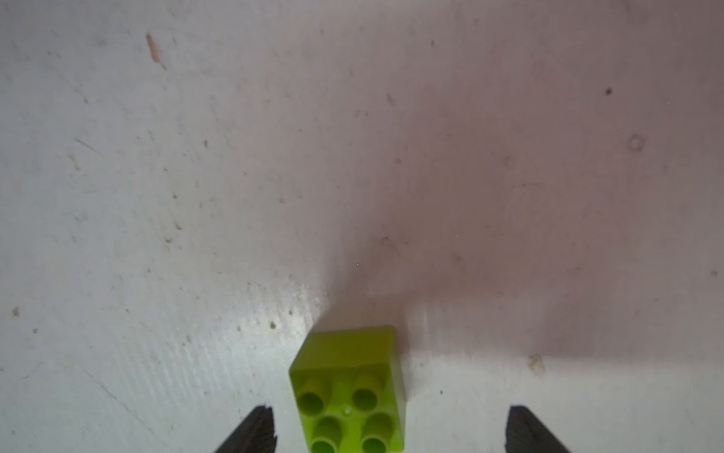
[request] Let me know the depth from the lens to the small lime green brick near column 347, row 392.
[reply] 101 mm
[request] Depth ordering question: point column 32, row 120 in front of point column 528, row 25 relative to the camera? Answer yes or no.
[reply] no
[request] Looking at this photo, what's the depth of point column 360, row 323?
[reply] 117 mm
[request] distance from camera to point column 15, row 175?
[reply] 123 mm
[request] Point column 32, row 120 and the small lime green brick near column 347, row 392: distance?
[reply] 129 mm
